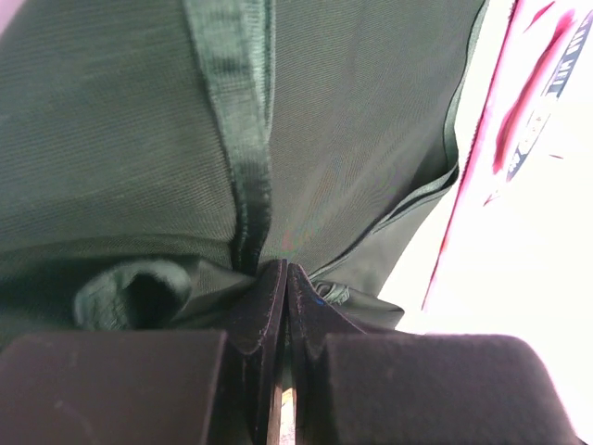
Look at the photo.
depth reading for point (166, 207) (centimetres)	9.1
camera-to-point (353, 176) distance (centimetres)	17.4
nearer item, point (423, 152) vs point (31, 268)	point (31, 268)
